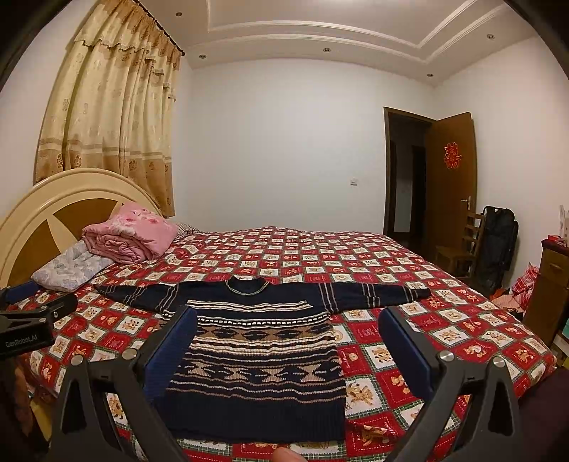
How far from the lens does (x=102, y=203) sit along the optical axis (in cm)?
98.0

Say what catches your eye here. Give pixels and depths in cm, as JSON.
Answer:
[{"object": "chair", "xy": [456, 251], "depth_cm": 181.2}, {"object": "door", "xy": [450, 178], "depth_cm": 206.0}]

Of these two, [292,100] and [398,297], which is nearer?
[398,297]

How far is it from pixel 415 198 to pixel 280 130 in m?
3.053

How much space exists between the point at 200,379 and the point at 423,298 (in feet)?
2.251

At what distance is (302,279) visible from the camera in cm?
80.3

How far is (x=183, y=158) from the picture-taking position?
214.6 centimetres

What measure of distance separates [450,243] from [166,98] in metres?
3.484

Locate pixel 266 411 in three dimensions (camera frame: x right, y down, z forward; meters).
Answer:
(-0.033, 0.265, 0.272)

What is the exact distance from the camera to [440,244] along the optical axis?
2332 mm

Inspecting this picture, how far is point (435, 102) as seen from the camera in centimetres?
211.6

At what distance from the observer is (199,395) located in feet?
0.943

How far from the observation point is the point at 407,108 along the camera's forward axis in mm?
2170

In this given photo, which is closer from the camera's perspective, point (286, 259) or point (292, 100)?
point (286, 259)

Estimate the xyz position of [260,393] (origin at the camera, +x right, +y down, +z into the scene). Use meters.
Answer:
(-0.045, 0.255, 0.309)

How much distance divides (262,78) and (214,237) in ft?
6.722

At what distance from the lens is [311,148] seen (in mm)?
2310
